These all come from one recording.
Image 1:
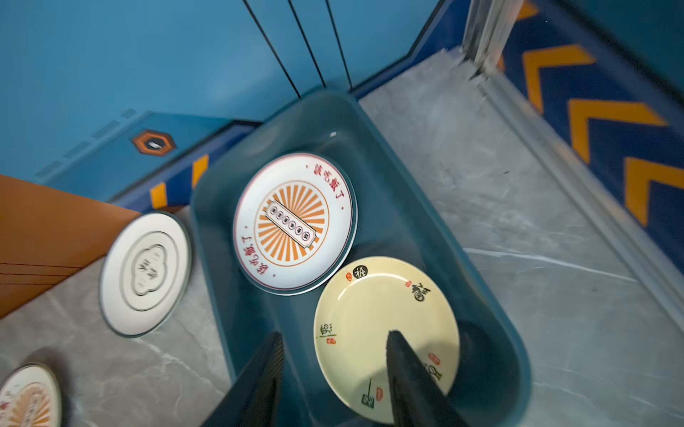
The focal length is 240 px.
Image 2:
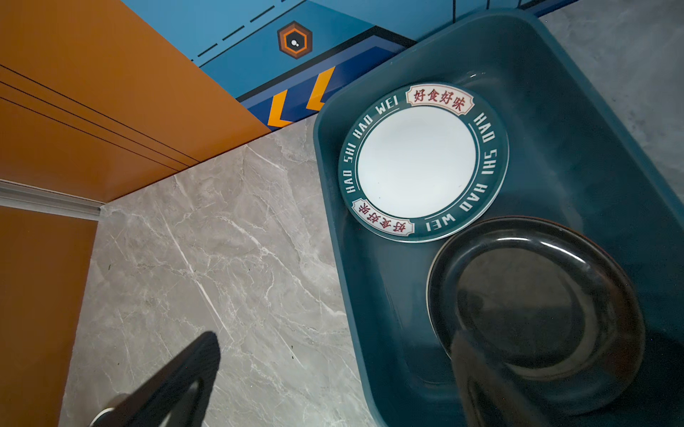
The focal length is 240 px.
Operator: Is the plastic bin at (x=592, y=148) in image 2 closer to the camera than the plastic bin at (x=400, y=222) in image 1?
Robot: yes
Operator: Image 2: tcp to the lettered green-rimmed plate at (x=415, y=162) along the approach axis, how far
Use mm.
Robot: 216 millimeters
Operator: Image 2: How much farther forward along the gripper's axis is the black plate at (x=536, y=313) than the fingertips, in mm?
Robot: 92 millimeters
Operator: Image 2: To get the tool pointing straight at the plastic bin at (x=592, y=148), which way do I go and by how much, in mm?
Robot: 218 millimeters right; 40 millimeters up
